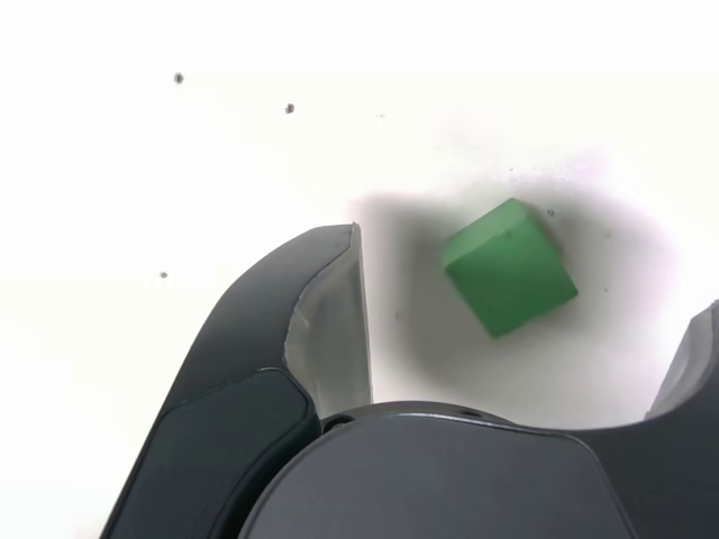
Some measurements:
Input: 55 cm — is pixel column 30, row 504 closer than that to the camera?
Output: Yes.
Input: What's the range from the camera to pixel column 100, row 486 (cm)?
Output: I'd estimate 32.7 cm.
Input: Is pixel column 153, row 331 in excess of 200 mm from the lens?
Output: Yes.
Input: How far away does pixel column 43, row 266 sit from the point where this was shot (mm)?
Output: The depth is 269 mm.
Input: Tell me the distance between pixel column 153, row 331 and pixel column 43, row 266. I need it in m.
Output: About 0.079 m apart.
